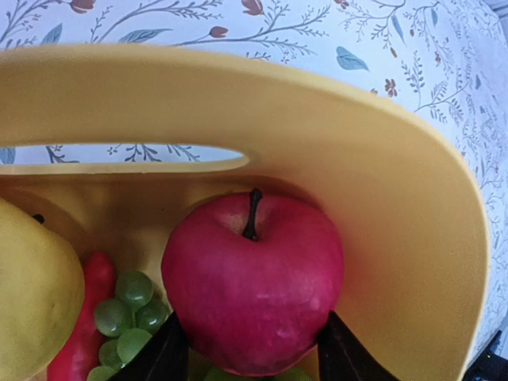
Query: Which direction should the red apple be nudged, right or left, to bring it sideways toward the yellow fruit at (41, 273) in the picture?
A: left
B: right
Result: A: left
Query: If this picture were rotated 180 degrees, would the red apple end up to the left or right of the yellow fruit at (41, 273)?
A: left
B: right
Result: A: left
